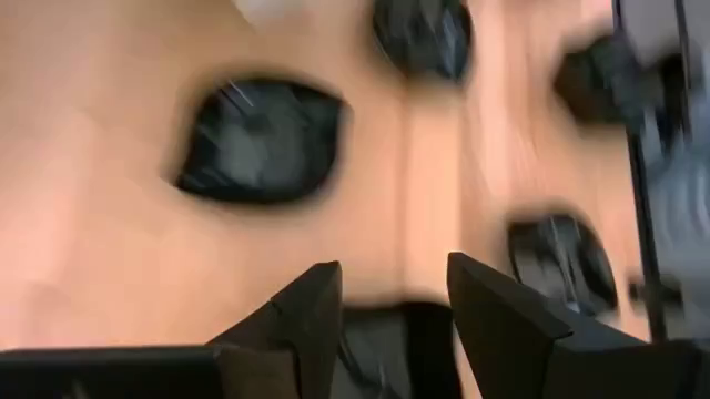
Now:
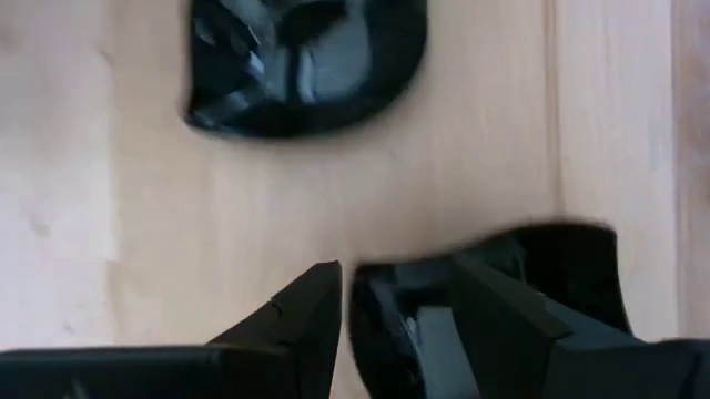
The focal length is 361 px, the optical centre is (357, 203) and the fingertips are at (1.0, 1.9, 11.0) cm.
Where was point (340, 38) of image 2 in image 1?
[276, 146]
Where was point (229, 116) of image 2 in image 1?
[213, 185]
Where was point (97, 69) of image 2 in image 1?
[78, 124]
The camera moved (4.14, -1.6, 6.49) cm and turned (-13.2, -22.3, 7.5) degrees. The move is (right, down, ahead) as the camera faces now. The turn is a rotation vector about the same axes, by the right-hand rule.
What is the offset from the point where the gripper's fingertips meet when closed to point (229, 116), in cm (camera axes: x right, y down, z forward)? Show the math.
Match in image 1: (213, 185)
Lens distortion: small
Corrected for the turn = (213, 185) rotated by (13.2, 22.3, -7.5) degrees = (352, 112)
Disparity in x = 352 - 229 = 123 px
Pixels from centre = 352 - 357 = -5 px
Depth = (focal length * move right - pixels from centre * move ahead) / disparity = (361 * 4.14 - (-5) * 6.49) / 123 = (1494.54 - (-32.45)) / 123 = 1526.99 / 123 = 12.4 cm
Right of the camera = (x - centre x) * depth / focal length = (229 - 357) * 12.4 / 361 = -4.4 cm
Down from the camera = (y - centre y) * depth / focal length = (116 - 203) * 12.4 / 361 = -3.0 cm
Offset = (right, down, depth) - fingertips = (-4.4, -3.0, 12.4) - (1.0, 1.9, 11.0) = (-5.4, -4.9, 1.4) cm
If I closed now, would that point be between the fingertips? no
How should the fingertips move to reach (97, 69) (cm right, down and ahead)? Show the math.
Match in image 1: (78, 124)
Lens distortion: small
Corrected for the turn = (78, 124) rotated by (13.2, 22.3, -7.5) degrees = (237, 80)
Disparity in x = 237 - 97 = 140 px
Pixels from centre = 237 - 357 = -120 px
Depth = (focal length * move right - pixels from centre * move ahead) / disparity = (361 * 4.14 - (-120) * 6.49) / 140 = (1494.54 - (-778.8)) / 140 = 2273.34 / 140 = 16.2 cm
Right of the camera: about -11.9 cm
Down from the camera: about -6.1 cm
Offset = (right, down, depth) - fingertips = (-11.9, -6.1, 16.2) - (1.0, 1.9, 11.0) = (-12.9, -8.0, 5.2) cm
If I closed now, would that point be between the fingertips? no
